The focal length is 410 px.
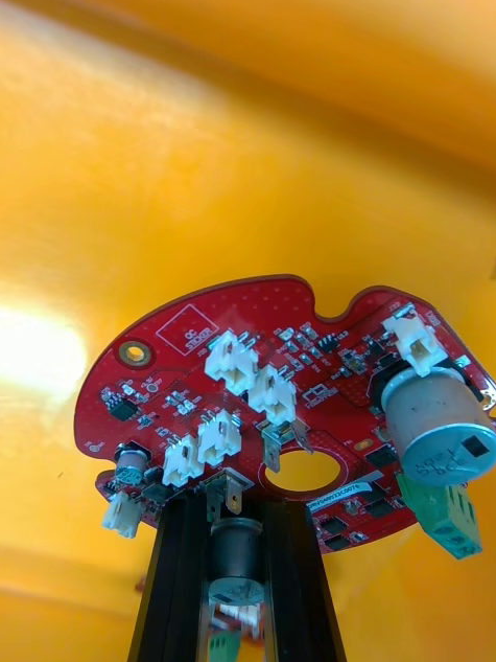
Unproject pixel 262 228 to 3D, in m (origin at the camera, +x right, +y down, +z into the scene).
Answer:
(0.004, -0.031, 0.123)

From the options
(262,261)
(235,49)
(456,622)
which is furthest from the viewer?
(456,622)

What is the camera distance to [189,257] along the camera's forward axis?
127 millimetres

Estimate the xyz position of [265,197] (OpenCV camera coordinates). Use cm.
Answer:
(0.5, -3.9, 11.9)

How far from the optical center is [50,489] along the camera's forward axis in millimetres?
179

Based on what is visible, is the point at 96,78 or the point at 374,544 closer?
the point at 96,78

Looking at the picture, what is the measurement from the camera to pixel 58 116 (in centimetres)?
10.8

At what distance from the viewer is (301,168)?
0.115 meters

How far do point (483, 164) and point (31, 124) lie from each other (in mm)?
127

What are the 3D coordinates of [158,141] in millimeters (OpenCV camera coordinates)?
(-25, -52, 111)

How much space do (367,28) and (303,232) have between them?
0.053m

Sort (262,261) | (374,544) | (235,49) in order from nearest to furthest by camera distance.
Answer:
1. (235,49)
2. (262,261)
3. (374,544)

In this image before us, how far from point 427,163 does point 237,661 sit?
10.18 inches

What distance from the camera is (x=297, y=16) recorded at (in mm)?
98

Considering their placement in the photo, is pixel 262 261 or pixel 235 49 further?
pixel 262 261

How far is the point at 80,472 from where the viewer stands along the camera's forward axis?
0.173 metres

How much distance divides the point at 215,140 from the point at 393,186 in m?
0.052

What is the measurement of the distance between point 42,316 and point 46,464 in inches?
2.82

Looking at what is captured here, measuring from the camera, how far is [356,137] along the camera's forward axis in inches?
4.40

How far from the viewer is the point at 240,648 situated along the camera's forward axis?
0.745ft

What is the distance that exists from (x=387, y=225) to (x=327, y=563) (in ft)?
0.540

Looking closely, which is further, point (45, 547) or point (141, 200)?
point (45, 547)

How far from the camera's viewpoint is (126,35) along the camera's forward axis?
0.100m
